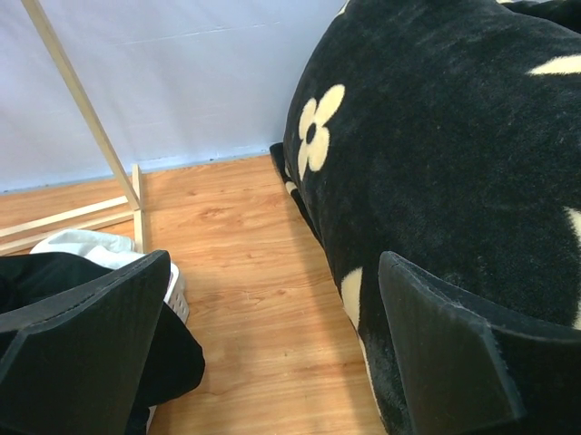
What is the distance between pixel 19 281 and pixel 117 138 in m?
0.43

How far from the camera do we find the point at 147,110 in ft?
2.17

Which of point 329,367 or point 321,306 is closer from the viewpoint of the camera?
point 329,367

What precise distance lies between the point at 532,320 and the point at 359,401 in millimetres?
349

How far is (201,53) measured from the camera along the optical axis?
24.02 inches

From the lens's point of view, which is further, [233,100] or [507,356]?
[233,100]

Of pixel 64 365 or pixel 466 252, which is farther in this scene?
pixel 466 252

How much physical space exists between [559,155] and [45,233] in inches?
26.42

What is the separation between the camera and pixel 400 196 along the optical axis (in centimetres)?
24.9

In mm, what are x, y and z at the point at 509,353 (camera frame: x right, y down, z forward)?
(40, 25, 63)

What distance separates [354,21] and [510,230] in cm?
33.2

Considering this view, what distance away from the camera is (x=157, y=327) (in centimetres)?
29.9

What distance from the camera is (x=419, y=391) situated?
10.5cm

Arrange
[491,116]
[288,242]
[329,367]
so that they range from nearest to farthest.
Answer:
[491,116] < [329,367] < [288,242]

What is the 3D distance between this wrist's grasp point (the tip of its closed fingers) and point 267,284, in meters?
0.36

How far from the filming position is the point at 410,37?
12.47 inches

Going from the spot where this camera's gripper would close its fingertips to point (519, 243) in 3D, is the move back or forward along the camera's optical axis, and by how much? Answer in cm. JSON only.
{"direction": "forward", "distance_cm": 3.0}

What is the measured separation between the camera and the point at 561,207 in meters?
0.17

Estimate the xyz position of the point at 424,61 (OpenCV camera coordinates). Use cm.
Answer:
(11.1, -12.6, 28.6)

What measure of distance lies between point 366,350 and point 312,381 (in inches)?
4.76

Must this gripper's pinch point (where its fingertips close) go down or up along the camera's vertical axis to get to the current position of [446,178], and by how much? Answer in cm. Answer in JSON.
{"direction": "up", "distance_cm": 4.2}

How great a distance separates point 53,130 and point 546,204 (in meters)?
0.77

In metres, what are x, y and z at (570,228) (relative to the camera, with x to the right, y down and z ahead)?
(0.134, 0.006, 0.166)

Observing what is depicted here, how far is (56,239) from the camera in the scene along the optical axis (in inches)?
17.15

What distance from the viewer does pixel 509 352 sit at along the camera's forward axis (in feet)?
0.21

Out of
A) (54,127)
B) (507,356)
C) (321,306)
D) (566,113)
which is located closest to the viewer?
(507,356)

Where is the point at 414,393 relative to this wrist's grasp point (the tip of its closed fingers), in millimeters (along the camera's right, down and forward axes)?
(46, 37, -39)
